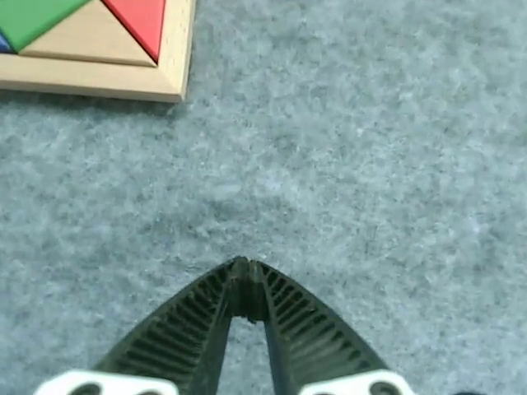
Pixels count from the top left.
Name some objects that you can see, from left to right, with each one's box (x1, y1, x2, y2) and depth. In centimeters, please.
1. wooden tangram puzzle: [0, 0, 195, 102], 13.6 cm
2. blue wooden block: [0, 34, 12, 53], 13.3 cm
3. natural wood triangle: [20, 0, 156, 67], 13.5 cm
4. red wooden triangle: [102, 0, 166, 63], 13.8 cm

